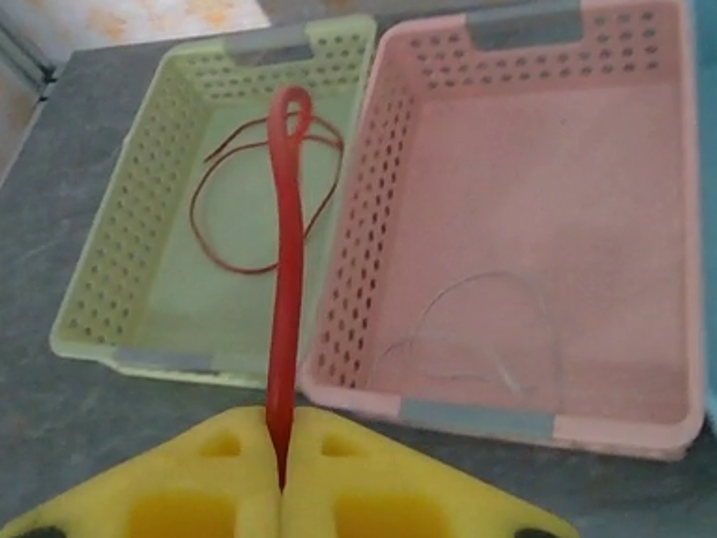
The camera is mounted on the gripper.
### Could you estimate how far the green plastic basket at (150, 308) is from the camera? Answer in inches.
It's 24.0 in away.

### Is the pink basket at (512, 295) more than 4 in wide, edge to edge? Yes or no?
Yes.

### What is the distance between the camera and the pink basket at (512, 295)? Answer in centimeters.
Depth: 48.8 cm.

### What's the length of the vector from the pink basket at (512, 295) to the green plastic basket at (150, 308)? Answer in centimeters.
Approximately 29.2 cm.

